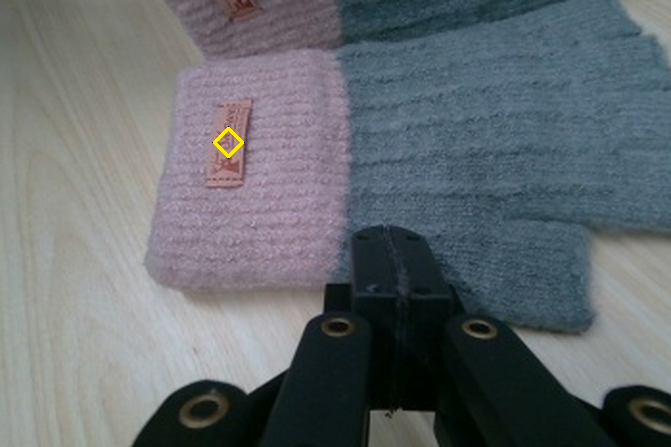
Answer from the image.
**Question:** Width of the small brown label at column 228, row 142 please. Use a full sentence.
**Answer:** The small brown label at column 228, row 142 is roughly 1.1 centimetres across.

